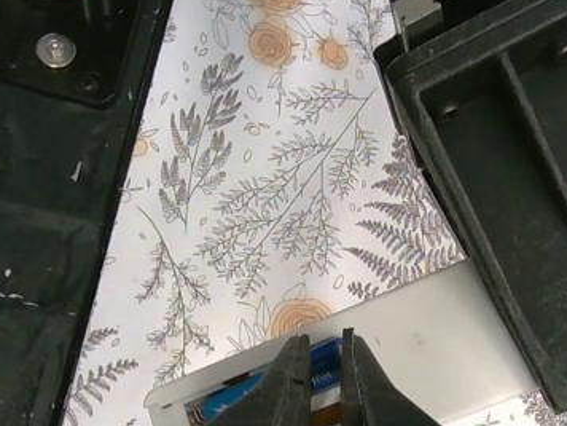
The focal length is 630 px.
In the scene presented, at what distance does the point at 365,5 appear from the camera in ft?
1.36

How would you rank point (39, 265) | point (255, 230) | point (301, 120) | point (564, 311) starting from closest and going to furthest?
point (564, 311), point (39, 265), point (255, 230), point (301, 120)

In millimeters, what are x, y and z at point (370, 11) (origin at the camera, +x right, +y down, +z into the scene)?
(57, -129, 413)

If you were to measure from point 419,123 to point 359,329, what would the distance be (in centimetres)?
5.2

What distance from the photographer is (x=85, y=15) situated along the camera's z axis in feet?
1.21

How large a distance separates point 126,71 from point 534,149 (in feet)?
0.92

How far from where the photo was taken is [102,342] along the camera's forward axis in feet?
1.07

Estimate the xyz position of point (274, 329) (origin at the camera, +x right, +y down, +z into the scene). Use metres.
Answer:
(-0.005, 0.065, 0.347)

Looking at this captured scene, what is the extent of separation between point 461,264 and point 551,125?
0.127ft

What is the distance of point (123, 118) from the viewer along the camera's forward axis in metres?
0.36

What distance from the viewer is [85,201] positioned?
1.139 ft

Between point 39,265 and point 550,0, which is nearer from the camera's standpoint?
point 550,0

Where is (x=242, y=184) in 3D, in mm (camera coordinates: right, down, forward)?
(-23, -16, 365)

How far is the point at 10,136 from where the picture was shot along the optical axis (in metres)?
0.35

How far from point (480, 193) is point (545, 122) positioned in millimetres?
23

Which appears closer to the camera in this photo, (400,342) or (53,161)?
(400,342)

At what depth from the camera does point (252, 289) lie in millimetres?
350

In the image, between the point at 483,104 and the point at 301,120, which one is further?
the point at 301,120

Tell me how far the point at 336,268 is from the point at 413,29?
9.29 inches

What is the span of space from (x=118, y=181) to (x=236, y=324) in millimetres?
102

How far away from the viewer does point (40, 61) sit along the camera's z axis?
0.36 metres

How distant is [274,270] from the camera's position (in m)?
0.35

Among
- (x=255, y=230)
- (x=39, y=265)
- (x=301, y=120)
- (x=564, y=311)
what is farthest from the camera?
(x=301, y=120)
